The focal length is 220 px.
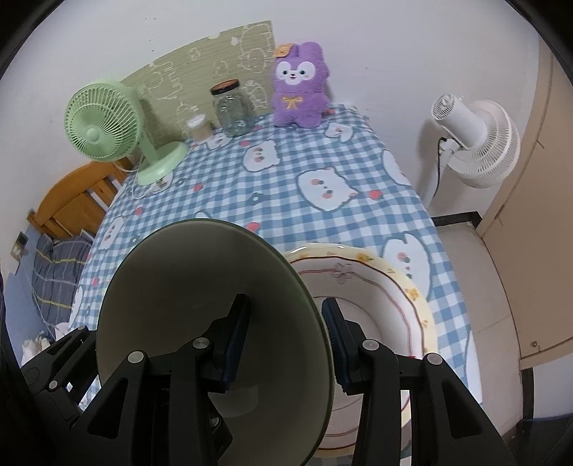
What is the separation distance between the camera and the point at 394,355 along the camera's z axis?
67mm

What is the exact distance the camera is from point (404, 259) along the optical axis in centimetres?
24.8

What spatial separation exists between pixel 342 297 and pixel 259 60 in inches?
22.19

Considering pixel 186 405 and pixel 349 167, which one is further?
pixel 349 167

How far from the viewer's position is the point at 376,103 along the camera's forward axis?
0.51 meters

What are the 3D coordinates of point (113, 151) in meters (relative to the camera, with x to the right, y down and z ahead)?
(-0.383, -0.212, 0.349)

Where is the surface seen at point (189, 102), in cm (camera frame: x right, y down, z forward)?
(-26.5, -39.8, 47.5)

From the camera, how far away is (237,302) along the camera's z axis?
0.11m

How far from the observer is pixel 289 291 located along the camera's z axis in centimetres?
7.8

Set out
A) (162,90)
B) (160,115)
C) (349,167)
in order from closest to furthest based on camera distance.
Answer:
(349,167) → (162,90) → (160,115)

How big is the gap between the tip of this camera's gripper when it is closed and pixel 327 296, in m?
0.09

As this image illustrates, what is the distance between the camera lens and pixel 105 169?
21.38 inches

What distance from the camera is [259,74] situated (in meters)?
0.44

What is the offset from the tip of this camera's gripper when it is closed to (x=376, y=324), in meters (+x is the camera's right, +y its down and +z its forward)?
(0.086, 0.037, 0.057)

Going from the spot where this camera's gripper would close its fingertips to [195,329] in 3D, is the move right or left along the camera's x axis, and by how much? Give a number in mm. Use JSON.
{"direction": "left", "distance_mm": 57}

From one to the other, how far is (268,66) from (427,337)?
62.2cm

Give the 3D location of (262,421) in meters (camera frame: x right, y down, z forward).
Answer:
(-0.012, 0.094, 0.091)

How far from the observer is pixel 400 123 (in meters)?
0.56

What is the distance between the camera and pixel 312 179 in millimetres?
355

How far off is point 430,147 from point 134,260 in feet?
2.93

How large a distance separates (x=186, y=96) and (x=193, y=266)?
1.925 feet

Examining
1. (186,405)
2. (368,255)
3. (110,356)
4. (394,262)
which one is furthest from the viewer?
(394,262)

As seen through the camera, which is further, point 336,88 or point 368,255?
point 336,88

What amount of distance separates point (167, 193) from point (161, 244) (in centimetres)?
39.4

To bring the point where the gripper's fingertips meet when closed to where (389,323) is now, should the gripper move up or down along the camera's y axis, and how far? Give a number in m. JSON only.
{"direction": "down", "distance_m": 0.034}

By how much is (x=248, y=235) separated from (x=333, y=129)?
1.444 feet

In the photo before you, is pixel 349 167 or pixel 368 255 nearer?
pixel 368 255
